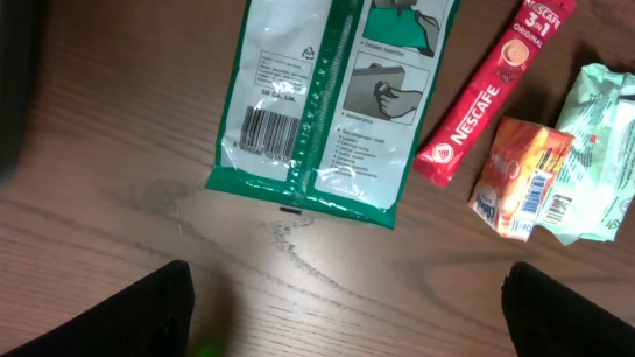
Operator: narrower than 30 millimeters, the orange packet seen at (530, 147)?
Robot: No.
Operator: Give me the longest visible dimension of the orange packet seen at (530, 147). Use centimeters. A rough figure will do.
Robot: 7 centimeters.
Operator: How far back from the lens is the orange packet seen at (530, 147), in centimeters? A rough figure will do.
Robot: 23 centimeters.
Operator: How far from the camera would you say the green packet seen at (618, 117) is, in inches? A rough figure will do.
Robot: 10 inches.
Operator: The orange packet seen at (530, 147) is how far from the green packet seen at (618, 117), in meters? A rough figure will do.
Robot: 0.08 meters.
